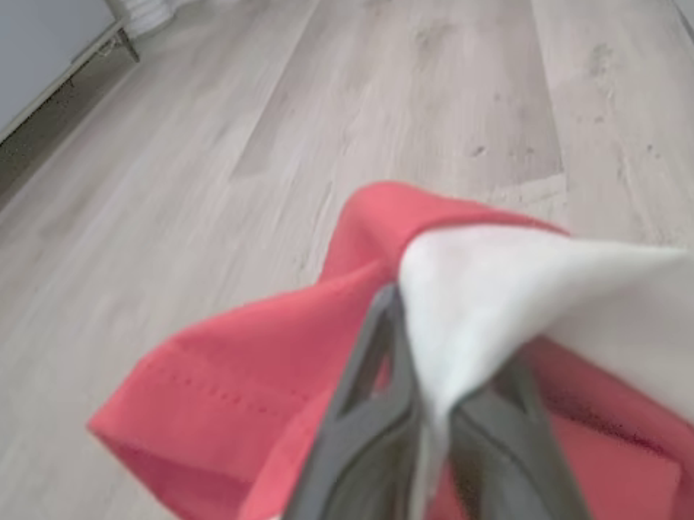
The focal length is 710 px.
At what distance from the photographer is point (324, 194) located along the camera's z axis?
1.41 m

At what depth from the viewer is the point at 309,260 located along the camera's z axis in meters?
1.24

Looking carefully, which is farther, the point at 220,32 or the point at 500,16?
the point at 220,32

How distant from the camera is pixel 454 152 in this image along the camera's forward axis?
4.380 feet

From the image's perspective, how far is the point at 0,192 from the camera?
2.17 metres

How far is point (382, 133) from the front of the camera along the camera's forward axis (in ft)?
4.97

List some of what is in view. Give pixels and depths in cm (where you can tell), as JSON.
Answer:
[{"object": "wooden floor", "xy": [375, 83], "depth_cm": 173.1}, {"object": "garment", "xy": [633, 446]}]

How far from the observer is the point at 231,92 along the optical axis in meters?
2.08

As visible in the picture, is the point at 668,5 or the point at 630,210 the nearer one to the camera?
the point at 630,210

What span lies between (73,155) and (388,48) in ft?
3.25

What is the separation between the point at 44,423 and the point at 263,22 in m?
1.77

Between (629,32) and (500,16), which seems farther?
(500,16)

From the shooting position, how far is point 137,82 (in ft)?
8.37

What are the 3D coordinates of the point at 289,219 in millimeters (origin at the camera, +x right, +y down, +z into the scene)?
(-105, -78, 1378)

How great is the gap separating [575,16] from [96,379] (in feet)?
4.10

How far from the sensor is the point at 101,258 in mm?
1570

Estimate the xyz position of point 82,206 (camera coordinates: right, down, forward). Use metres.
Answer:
(-0.649, -0.135, 1.848)

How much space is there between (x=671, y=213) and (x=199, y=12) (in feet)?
8.27
